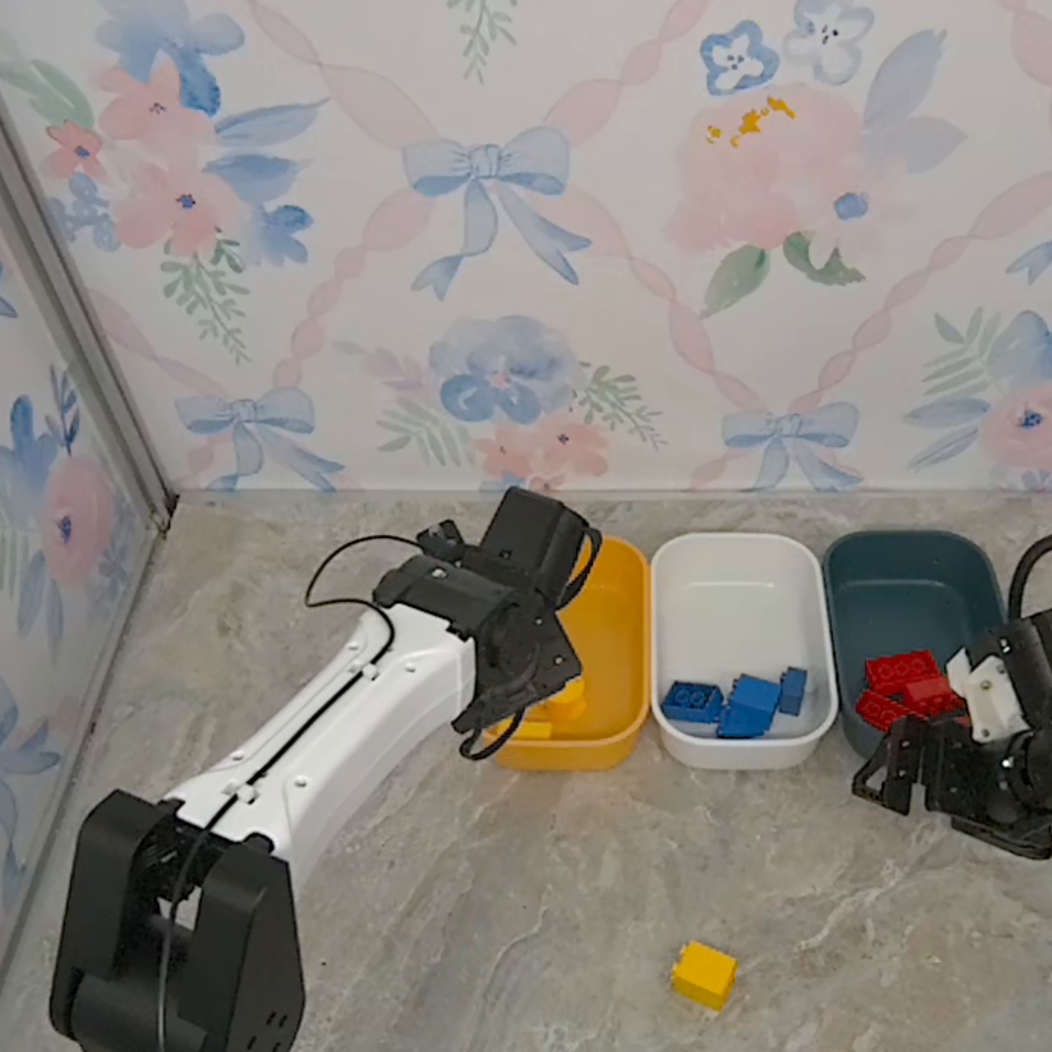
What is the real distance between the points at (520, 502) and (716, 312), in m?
0.47
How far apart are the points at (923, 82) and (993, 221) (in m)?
0.15
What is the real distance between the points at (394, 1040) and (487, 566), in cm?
40.2
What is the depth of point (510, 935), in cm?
92.0
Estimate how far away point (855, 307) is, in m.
1.09
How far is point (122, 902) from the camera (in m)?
0.48
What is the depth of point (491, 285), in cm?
106.2
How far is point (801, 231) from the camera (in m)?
1.03
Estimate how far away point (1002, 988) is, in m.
0.89
